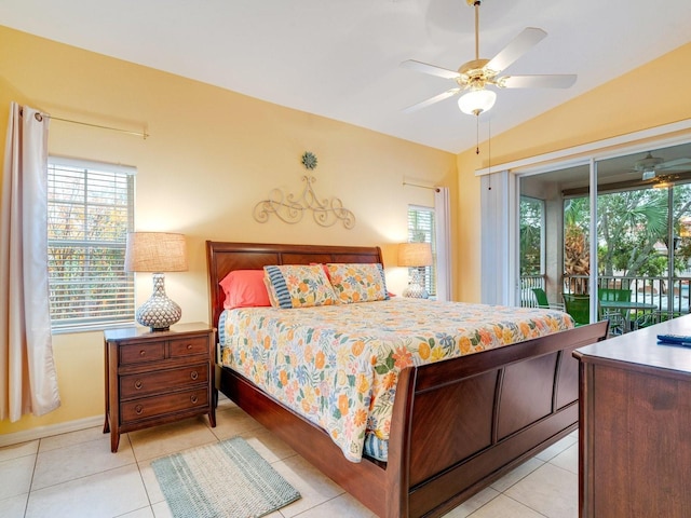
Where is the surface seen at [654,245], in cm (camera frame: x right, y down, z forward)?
(309, -13, 374)

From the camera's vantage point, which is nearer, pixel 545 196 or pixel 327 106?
pixel 327 106

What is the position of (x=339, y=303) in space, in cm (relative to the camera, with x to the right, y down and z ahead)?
(-5, 40, 336)

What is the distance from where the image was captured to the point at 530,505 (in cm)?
189

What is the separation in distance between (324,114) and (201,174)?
1510mm

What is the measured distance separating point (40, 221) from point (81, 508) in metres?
1.82

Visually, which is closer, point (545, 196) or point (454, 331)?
point (454, 331)

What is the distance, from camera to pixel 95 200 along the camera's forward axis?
2896 millimetres

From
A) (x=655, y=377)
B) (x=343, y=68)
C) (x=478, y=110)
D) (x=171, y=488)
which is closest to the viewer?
(x=655, y=377)

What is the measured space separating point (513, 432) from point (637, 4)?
330 cm

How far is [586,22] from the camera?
3.01 m

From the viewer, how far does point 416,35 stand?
296 cm

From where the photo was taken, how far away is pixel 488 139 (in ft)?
16.4

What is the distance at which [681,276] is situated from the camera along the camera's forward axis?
3.57 metres

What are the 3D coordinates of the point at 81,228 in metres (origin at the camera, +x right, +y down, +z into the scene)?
(-2.00, -0.23, 2.84)

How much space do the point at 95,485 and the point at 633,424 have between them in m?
2.58

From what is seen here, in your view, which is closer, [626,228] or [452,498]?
[452,498]

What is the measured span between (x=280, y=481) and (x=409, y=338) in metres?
1.15

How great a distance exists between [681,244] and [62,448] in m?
5.40

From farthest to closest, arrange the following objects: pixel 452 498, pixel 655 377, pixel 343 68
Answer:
pixel 343 68 → pixel 452 498 → pixel 655 377

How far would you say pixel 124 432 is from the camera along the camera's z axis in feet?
8.04

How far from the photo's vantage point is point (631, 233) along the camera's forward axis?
3.92 meters

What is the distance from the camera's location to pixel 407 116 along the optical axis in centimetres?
425
